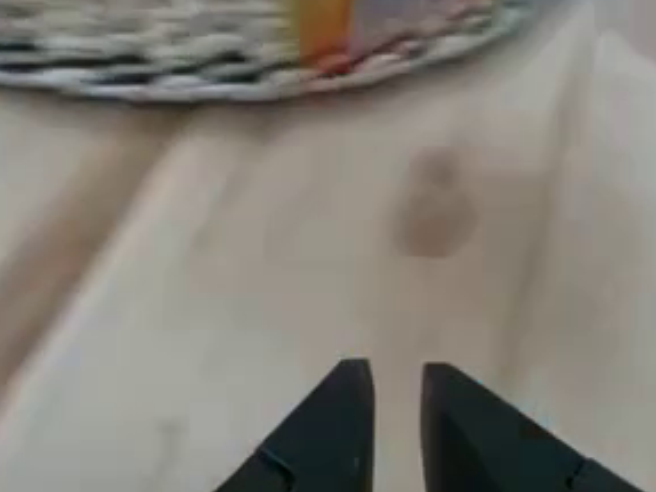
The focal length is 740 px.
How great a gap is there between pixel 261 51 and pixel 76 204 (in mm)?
63

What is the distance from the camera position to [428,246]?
0.599ft

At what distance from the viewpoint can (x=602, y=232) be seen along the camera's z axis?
0.20 m

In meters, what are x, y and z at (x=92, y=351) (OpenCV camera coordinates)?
(-0.047, 0.021, 0.148)

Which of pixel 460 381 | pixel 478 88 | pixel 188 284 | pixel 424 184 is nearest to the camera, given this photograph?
pixel 460 381

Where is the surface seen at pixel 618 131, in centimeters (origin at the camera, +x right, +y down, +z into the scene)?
(8.8, -3.4, 22.3)

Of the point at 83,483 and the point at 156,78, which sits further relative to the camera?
the point at 156,78

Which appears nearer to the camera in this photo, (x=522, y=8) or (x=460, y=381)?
(x=460, y=381)

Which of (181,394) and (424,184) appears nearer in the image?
(181,394)

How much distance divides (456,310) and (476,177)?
4.2cm

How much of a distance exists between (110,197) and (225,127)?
3.5cm

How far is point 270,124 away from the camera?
7.41 inches

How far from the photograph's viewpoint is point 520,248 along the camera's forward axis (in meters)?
0.19

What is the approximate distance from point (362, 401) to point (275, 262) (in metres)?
0.08

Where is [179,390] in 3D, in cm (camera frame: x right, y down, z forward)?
(-3.0, 2.9, 14.8)

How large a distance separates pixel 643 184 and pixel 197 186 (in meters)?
0.13

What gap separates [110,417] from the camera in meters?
0.14

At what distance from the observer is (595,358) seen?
18.0cm

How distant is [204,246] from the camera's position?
166mm

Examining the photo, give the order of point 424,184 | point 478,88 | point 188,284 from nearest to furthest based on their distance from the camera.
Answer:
point 188,284
point 424,184
point 478,88

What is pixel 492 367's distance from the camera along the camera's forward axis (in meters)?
0.17

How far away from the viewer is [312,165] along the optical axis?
0.607 feet

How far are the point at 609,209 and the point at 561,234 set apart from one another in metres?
0.02
